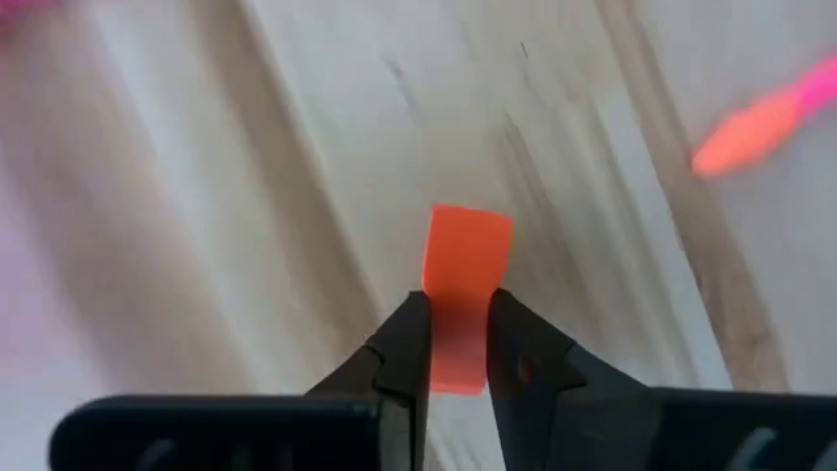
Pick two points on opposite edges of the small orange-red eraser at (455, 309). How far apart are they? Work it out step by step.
True span ~ 4.5 cm
Endpoints: (440, 391), (475, 209)
Span in the image = sqrt((475 - 440)**2 + (391 - 209)**2) = 185 px
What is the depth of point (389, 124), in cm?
11.8
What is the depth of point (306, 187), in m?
0.12
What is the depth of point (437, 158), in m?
0.12
